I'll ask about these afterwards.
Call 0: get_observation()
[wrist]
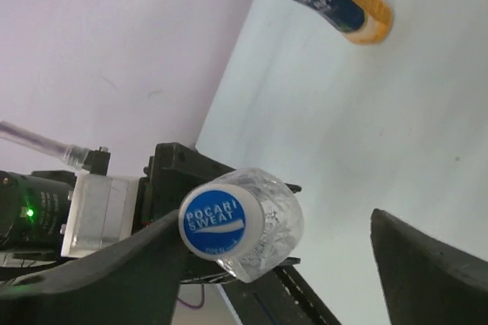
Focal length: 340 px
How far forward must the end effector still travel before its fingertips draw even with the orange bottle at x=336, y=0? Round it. 33 cm ahead.
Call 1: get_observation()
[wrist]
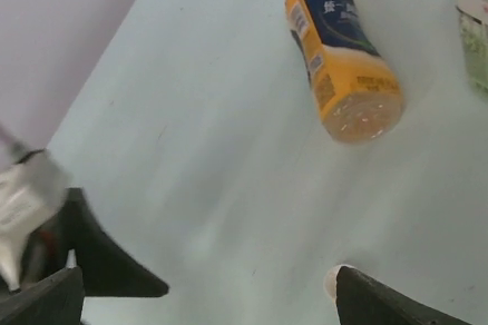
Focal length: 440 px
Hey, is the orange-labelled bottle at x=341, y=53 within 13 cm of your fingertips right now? No.
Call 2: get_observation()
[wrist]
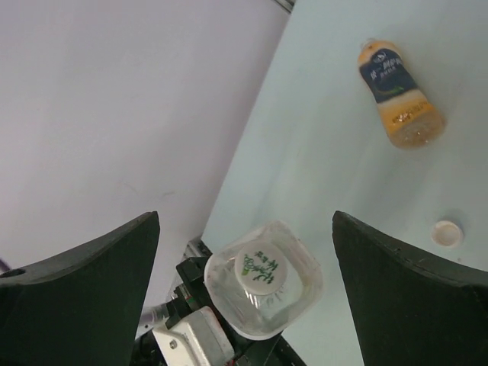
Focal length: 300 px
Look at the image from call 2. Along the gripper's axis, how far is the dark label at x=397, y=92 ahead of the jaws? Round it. Around 27 cm to go.
